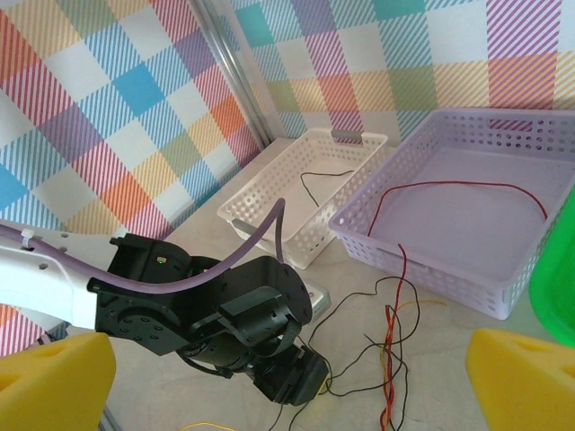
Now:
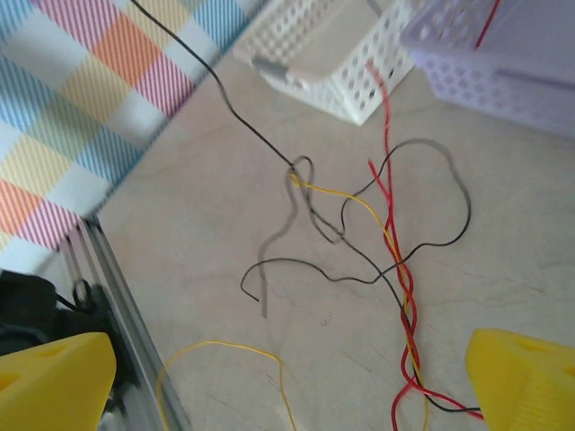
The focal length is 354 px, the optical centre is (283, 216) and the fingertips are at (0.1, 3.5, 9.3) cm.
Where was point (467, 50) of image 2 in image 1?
[364, 235]
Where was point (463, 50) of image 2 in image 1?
[362, 235]
